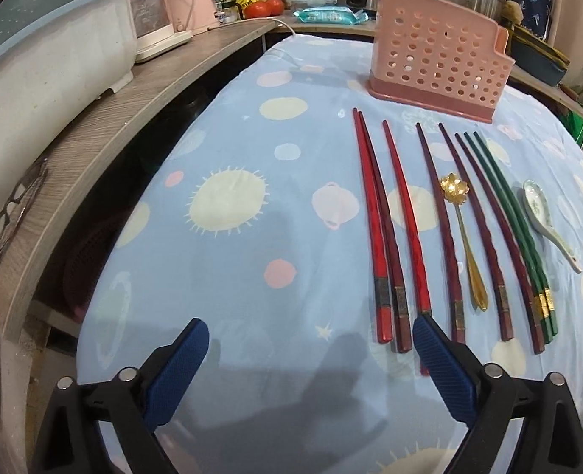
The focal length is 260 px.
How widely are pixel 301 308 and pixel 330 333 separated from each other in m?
0.022

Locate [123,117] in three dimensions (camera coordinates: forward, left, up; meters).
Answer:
(0.224, 0.189, 0.133)

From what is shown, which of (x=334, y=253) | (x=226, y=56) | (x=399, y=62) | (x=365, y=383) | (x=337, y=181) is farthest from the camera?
(x=226, y=56)

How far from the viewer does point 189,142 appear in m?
0.249

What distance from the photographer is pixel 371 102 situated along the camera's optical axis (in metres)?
0.269

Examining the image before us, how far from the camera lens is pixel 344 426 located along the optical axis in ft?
0.356

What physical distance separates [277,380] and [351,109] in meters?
0.267

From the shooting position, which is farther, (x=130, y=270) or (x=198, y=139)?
(x=198, y=139)

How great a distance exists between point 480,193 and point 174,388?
0.259 m

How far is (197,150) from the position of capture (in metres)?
0.238

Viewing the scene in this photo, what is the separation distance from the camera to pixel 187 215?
19.2cm

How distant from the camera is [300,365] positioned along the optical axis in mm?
131

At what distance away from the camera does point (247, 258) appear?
169 mm

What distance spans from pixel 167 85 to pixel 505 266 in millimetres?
399

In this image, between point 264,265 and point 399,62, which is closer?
point 264,265

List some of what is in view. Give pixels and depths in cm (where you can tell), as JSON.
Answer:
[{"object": "wooden shelf", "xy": [109, 132], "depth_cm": 20.8}, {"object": "white tub", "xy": [44, 81]}]

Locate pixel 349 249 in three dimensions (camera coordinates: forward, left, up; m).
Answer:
(0.167, -0.038, -0.008)

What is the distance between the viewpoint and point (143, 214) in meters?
0.200
